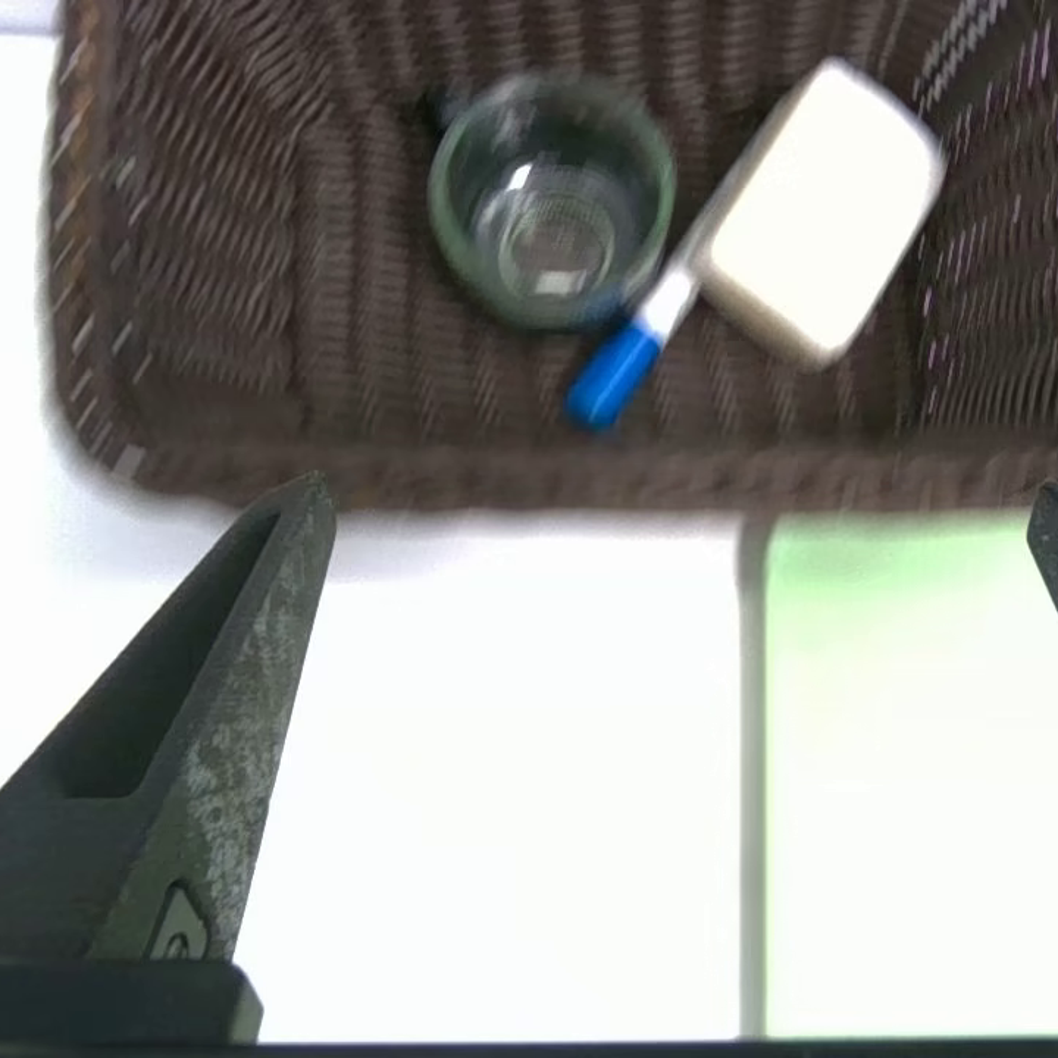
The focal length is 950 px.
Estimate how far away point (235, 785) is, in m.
0.088
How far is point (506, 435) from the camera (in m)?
0.339
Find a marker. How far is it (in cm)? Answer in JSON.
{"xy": [631, 340], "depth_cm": 33.2}
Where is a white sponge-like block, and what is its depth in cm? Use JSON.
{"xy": [814, 213], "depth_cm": 32.3}
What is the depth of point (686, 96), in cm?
35.7
